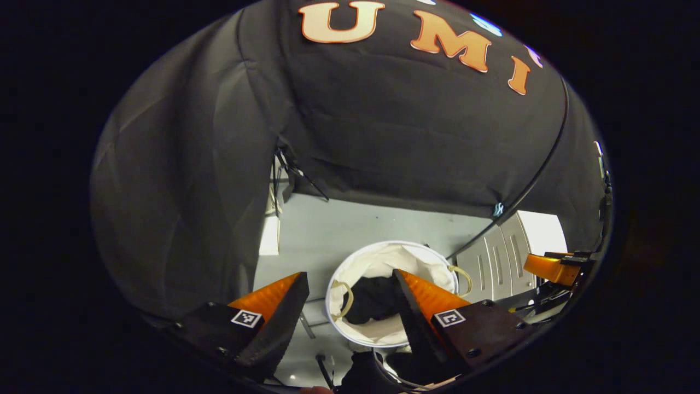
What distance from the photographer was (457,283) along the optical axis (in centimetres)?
42.3

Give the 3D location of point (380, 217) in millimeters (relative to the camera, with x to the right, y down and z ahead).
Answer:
(210, 141, 1126)

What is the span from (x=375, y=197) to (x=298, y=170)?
54.6cm

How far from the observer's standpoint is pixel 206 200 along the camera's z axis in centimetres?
52.1

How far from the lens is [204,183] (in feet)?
1.653

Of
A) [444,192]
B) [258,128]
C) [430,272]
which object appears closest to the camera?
[430,272]

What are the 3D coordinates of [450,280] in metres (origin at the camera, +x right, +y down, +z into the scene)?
(0.322, 0.294, 0.428)

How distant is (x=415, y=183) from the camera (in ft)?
3.289

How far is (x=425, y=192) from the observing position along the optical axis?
1037 mm

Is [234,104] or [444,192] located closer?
[234,104]

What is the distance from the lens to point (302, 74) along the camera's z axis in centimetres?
54.2

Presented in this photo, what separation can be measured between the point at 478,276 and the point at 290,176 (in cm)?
132.6

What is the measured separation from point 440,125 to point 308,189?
3.005 feet

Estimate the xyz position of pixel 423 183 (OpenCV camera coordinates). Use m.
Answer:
(0.448, -0.105, 0.979)

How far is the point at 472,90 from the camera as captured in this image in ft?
1.438

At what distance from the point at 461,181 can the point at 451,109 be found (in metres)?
0.492

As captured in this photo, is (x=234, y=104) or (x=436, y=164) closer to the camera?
(x=234, y=104)

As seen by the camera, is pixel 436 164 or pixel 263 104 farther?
pixel 436 164

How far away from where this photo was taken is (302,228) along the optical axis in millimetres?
1003

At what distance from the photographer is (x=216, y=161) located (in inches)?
21.40

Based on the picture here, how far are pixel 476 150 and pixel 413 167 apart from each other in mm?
375

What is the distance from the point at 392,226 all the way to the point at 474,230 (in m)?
0.734

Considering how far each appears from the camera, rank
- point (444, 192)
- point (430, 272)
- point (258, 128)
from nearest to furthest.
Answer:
point (430, 272), point (258, 128), point (444, 192)
